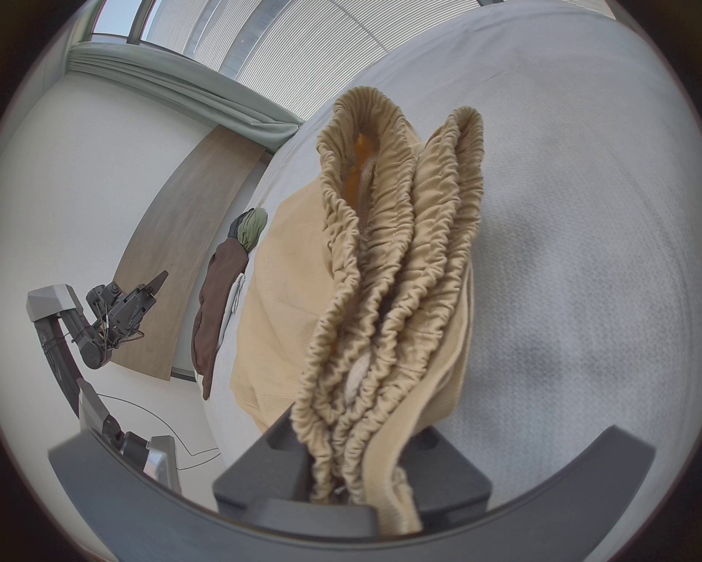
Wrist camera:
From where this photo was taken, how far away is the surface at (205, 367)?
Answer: The camera is 39.1cm from the surface at (205, 367).
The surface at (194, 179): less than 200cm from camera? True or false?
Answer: True
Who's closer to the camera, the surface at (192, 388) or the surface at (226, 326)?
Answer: The surface at (226, 326) is in front.
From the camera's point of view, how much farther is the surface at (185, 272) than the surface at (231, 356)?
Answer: My estimate is 43.9cm.
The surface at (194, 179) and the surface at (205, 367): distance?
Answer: About 100.1cm.
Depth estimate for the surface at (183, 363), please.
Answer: Its depth is about 66.3cm.
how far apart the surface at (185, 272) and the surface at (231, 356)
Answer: ~74.2cm
